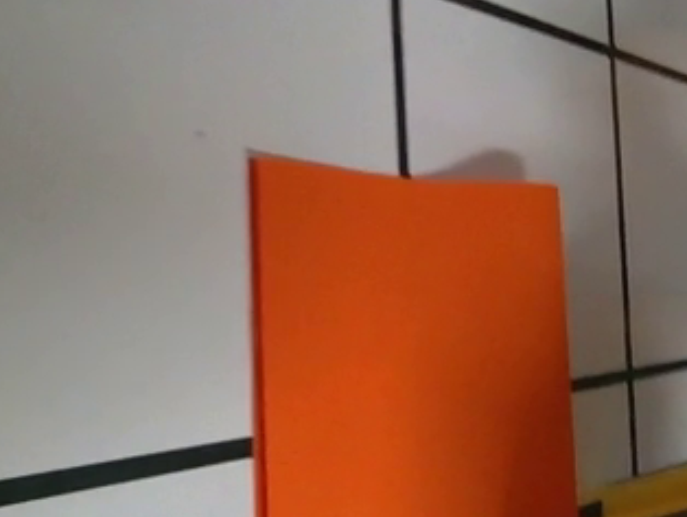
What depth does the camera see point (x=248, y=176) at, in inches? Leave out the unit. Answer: 6.5
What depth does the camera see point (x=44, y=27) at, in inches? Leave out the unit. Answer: 5.5
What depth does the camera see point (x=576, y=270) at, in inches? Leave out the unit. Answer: 9.6
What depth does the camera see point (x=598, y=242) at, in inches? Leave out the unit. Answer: 10.0
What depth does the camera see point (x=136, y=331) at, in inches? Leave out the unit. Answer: 5.8
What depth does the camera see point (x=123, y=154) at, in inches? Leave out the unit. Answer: 5.8
